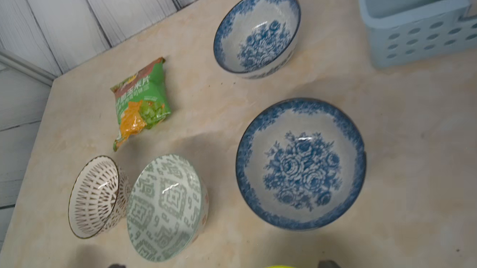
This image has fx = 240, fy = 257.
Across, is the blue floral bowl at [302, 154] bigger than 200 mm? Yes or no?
No
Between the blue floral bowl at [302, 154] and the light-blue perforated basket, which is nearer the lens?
light-blue perforated basket
